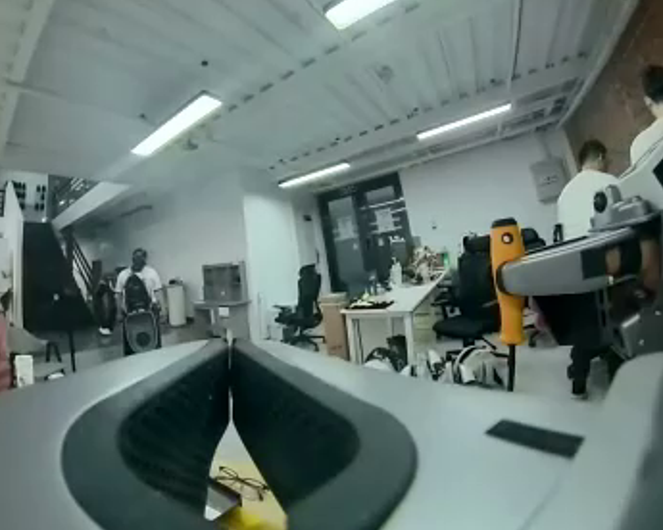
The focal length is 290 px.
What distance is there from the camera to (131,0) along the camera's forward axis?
38.88 inches

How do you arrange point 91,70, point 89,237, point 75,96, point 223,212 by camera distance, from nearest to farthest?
point 91,70
point 75,96
point 223,212
point 89,237

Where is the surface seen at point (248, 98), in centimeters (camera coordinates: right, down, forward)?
(-74.0, -163.7, 248.9)

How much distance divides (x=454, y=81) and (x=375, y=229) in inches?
120.34

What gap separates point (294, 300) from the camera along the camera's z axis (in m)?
5.197

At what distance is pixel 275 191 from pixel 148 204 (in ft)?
8.408

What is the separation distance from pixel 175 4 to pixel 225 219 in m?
3.369

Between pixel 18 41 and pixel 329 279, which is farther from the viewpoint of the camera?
pixel 329 279

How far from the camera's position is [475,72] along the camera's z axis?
2.979 meters

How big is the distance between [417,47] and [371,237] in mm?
3726

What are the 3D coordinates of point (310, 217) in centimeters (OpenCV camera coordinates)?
(-39.7, -92.3, 582.4)

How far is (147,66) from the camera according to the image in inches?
62.67

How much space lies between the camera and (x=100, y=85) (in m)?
1.578

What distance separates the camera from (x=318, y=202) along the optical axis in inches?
238.23

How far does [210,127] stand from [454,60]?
277.9cm

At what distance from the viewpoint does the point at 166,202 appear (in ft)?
15.259

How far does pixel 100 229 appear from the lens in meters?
5.282

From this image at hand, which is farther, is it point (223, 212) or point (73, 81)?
point (223, 212)

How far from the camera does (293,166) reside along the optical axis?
15.282ft

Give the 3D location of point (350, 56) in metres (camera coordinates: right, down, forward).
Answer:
(0.274, -1.722, 2.144)

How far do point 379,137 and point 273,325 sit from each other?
3.273 meters

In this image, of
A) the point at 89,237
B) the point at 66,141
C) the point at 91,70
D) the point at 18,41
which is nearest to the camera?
the point at 18,41

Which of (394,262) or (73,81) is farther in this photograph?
(394,262)
